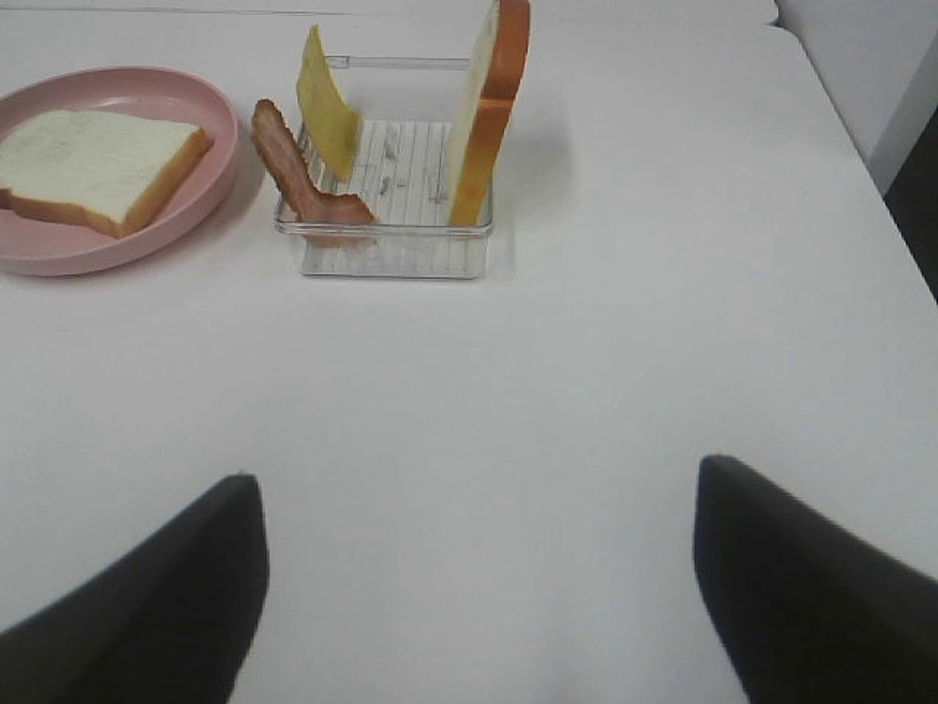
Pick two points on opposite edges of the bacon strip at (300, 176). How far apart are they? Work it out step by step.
True size ≈ 7.9 cm
Edges: (252, 123), (344, 224)
Size in the image = √((344 - 252)² + (224 - 123)²) = 137 px
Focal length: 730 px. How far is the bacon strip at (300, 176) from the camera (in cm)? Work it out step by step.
Depth = focal length · true size / size in the image = 730 · 7.9 / 137 = 42.1 cm
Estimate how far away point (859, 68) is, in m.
0.565
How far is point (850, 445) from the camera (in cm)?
39.7
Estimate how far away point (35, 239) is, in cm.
49.0
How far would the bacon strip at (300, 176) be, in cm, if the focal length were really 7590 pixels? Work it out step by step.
Depth = focal length · true size / size in the image = 7590 · 7.9 / 137 = 437.7 cm
